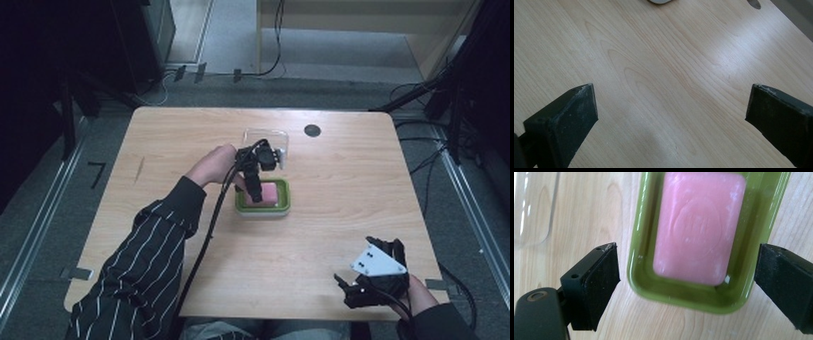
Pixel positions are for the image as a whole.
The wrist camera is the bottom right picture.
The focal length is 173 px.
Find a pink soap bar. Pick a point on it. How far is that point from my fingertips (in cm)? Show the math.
Where the fingertips would meet: pixel (684, 261), depth ≈ 11.4 cm
Pink soap bar: pixel (698, 226), depth ≈ 11.4 cm
Forward = object depth - fingertip depth = 11.4 - 11.4 = 0.0 cm
Right of the fingertips ≈ 1.0 cm
Down from the fingertips ≈ -2.3 cm
Total distance = √(forward² + right² + down²) = √(0.0² + 1.0² + (-2.3)²) = 2.5 cm
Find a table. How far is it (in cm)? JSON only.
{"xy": [592, 202], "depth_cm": 15.9}
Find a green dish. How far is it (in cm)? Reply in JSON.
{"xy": [638, 253], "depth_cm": 12.9}
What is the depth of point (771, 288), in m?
0.088
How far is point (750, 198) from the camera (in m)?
0.138
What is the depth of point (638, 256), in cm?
13.2
